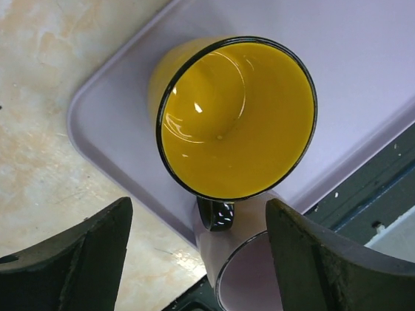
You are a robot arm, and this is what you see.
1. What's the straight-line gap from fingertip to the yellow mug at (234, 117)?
Approx. 10.3 centimetres.
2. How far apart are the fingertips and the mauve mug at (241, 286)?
Approx. 12.0 centimetres.
